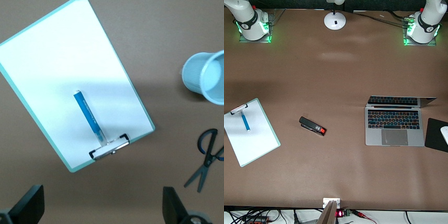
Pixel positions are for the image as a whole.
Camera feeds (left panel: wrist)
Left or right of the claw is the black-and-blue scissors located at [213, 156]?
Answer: Right, as far as I can tell.
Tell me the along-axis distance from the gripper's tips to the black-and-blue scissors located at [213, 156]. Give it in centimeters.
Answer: Approx. 29.6 cm.
